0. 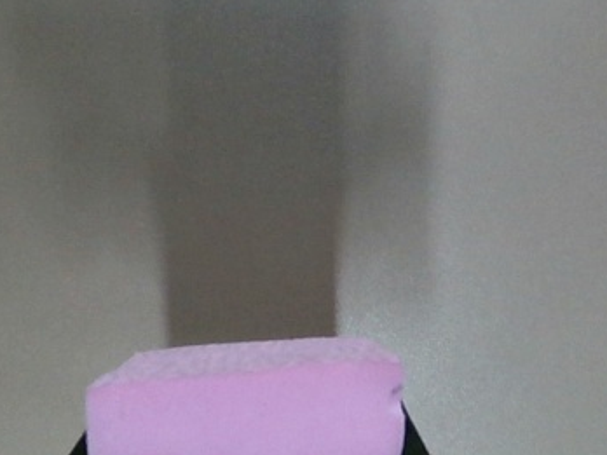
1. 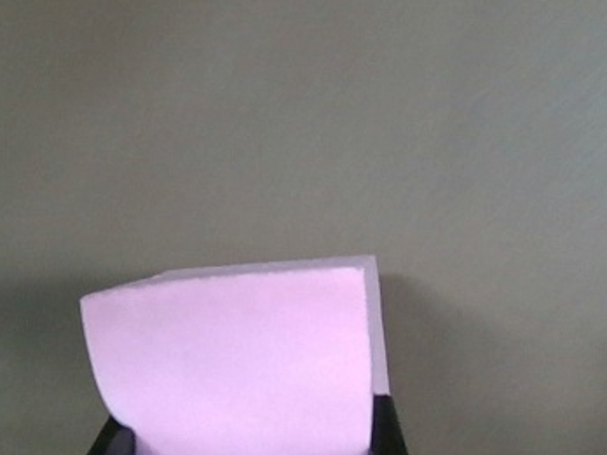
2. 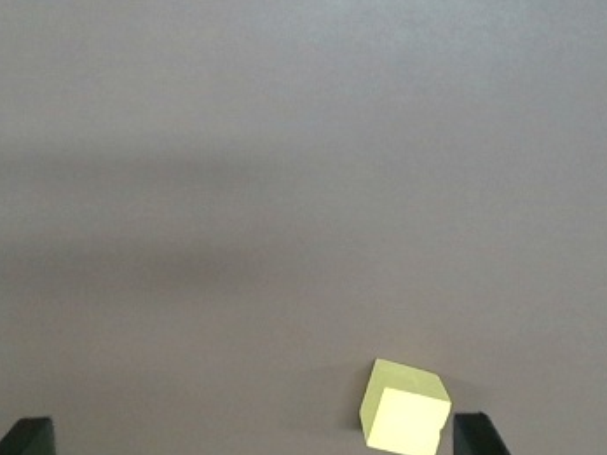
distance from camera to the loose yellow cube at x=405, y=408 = 23.8 in.
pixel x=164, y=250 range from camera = 24.6 in.
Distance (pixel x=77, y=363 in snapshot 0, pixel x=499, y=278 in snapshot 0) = 6.1 in.
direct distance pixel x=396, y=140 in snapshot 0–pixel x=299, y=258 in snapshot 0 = 2.2 in.
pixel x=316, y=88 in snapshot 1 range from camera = 8.6 in.
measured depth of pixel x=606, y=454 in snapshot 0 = 9.9 in.
